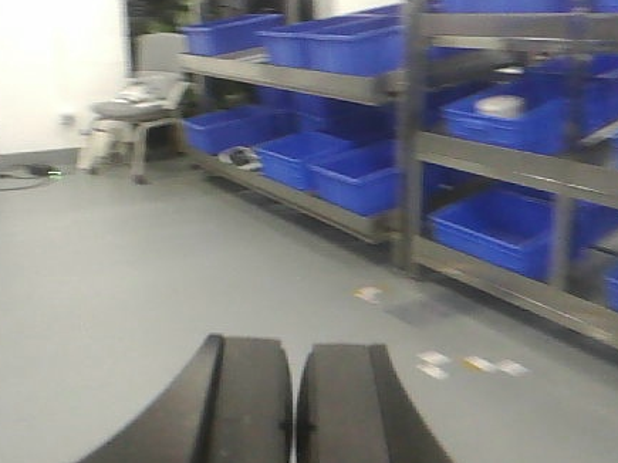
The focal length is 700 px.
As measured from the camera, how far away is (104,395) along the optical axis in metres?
1.89

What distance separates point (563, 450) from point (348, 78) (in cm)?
142.0

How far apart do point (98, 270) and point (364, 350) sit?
8.973 feet

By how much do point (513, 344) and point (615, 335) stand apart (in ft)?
0.94

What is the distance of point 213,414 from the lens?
94mm

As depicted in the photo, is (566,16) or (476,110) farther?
(476,110)

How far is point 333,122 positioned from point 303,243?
60.7 centimetres

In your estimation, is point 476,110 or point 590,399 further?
point 476,110

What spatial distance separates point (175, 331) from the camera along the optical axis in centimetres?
222.0

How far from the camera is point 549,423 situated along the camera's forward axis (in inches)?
67.83

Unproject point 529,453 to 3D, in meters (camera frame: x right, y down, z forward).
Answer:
(0.497, 0.503, 1.626)

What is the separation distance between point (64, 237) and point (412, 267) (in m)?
1.56

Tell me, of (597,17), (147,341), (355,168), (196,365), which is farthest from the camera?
(355,168)

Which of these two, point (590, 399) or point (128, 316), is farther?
point (128, 316)

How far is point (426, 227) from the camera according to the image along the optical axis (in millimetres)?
2476

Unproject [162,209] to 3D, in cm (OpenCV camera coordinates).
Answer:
(-71.6, -10.8, 340.1)

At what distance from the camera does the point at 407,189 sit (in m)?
2.45

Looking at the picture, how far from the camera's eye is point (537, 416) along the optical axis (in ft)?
5.76

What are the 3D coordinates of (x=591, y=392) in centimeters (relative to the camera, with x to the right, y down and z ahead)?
(72.1, 41.2, 184.2)

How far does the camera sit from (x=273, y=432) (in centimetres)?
9.4

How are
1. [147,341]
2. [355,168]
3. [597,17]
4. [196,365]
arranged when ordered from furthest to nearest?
1. [355,168]
2. [147,341]
3. [597,17]
4. [196,365]

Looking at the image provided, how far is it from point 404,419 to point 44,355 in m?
2.19

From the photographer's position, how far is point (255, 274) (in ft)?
8.60
